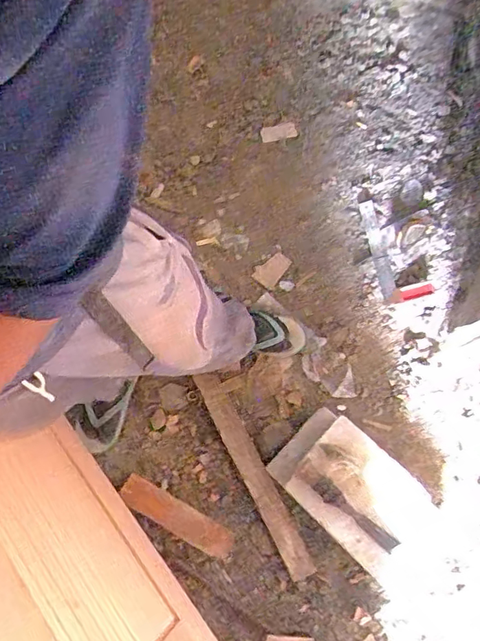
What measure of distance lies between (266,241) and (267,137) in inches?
12.97

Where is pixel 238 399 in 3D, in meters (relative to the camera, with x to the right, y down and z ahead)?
(-0.004, 0.191, 1.202)

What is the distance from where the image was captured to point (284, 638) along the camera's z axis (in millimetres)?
1013

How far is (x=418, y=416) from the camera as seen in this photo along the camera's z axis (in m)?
1.13

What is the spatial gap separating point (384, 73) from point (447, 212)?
464 millimetres

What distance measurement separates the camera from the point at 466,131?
3.964 feet

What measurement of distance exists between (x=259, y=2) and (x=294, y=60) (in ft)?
0.76

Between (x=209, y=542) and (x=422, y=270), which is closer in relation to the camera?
(x=209, y=542)

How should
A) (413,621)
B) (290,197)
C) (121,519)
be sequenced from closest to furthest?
(121,519) < (413,621) < (290,197)

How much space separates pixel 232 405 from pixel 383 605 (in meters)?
0.53

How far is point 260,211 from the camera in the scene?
139.7 cm

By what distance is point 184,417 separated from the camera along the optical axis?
1173 millimetres

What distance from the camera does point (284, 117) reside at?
143.1 cm

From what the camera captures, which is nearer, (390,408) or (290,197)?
(390,408)

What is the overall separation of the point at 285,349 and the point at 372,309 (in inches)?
9.27

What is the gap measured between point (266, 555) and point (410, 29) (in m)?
1.39

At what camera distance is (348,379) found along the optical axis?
45.73 inches

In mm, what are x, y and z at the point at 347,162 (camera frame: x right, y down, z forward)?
(284, -418, 1308)

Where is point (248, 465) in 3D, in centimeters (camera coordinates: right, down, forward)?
(1.8, 32.6, 111.3)

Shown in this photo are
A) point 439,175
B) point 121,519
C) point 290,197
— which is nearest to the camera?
point 121,519

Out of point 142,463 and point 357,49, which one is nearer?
point 142,463

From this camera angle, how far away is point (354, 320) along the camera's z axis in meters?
1.23

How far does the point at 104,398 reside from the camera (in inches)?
45.51
